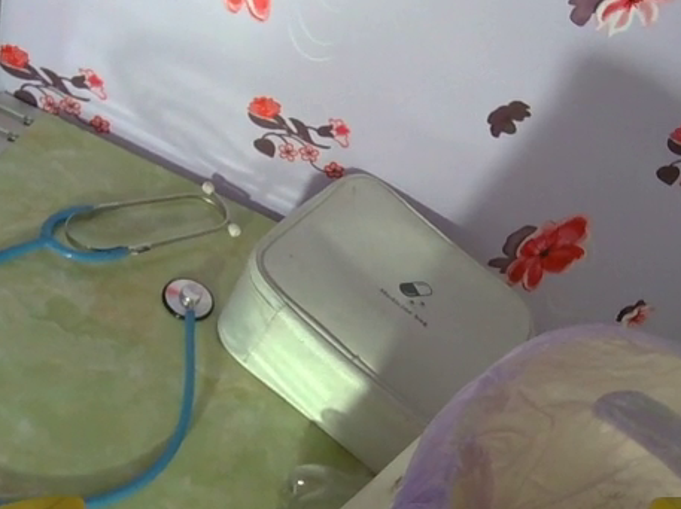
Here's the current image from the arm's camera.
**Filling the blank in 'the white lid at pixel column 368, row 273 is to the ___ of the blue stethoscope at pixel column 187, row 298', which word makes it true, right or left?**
right

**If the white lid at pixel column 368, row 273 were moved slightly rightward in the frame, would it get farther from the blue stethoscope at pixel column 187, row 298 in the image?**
yes

